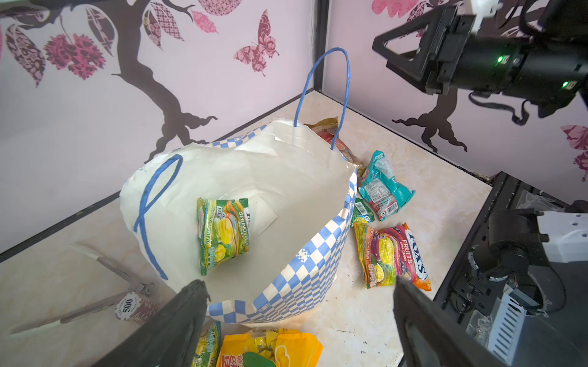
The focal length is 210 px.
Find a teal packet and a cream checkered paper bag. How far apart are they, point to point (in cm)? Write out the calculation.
Teal packet: pixel (386, 194), depth ~ 54.1 cm
Cream checkered paper bag: pixel (278, 166), depth ~ 43.4 cm
Offset in the image plane ~ 28.2 cm
Depth offset = 54.1 - 43.4 = 10.7 cm
Straight-line distance = sqrt(offset in the image plane**2 + depth offset**2) = sqrt(28.2**2 + 10.7**2) = 30.2 cm
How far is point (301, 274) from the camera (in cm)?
20.8
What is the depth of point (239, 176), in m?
0.457
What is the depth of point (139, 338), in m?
0.062
